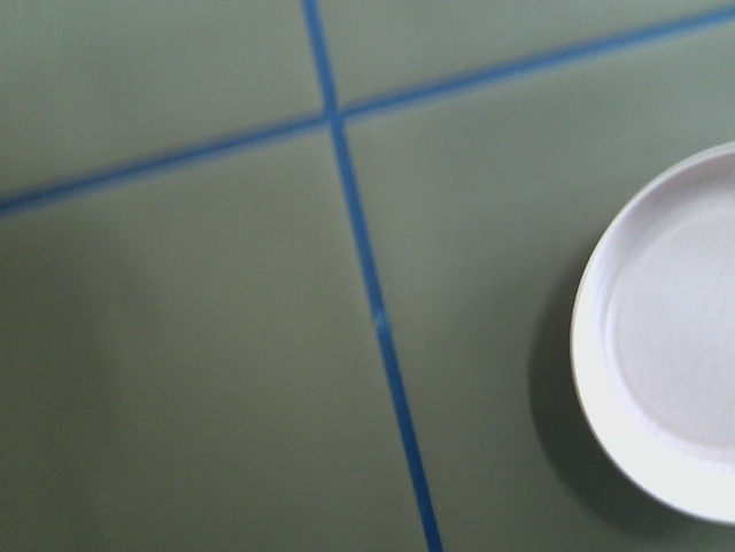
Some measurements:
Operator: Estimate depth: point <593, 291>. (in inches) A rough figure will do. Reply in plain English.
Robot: The depth of point <593, 291> is 13 in.
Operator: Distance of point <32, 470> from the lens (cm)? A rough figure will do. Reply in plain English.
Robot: The camera is separated from point <32, 470> by 37 cm.
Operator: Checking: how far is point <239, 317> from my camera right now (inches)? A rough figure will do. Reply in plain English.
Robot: Looking through the camera, point <239, 317> is about 14 in away.
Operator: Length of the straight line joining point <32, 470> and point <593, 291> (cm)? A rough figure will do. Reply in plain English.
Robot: Point <593, 291> lies at a distance from point <32, 470> of about 40 cm.
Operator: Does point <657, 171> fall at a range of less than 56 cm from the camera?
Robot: yes
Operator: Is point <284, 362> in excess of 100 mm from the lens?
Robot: yes
